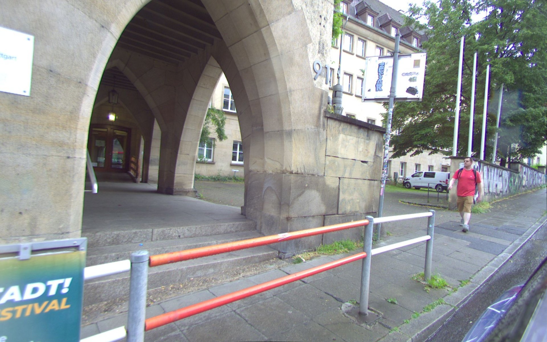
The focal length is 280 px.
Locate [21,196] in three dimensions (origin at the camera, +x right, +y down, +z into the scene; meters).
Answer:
(-1.92, 0.21, 2.18)

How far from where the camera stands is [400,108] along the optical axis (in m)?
17.1

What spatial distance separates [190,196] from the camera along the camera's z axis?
296 inches

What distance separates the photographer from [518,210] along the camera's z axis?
397 inches

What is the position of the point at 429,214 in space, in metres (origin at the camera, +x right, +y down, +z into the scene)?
(4.97, 1.39, 8.79)

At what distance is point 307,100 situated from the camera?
4.26 m

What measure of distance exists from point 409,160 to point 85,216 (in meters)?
34.2

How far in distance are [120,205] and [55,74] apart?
3221 mm

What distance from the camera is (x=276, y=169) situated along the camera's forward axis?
14.0 feet

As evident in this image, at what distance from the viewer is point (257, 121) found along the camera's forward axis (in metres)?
4.79

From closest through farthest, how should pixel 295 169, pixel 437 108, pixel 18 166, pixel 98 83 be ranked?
1. pixel 18 166
2. pixel 98 83
3. pixel 295 169
4. pixel 437 108

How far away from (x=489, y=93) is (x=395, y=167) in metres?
15.6

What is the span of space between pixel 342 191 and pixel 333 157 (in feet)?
2.06

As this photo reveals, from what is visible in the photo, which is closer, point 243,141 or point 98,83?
point 98,83

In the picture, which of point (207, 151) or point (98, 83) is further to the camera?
point (207, 151)

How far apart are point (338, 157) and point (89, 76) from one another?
362 cm

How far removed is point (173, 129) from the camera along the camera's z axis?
26.2 ft

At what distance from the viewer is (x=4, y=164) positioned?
6.93 ft

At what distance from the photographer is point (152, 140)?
447 inches

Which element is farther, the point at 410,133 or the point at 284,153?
the point at 410,133

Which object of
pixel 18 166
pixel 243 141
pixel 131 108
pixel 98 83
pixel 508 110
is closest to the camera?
pixel 18 166

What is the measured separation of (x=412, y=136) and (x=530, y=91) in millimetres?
5949

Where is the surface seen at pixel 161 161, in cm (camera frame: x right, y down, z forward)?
(-316, -18, 825)
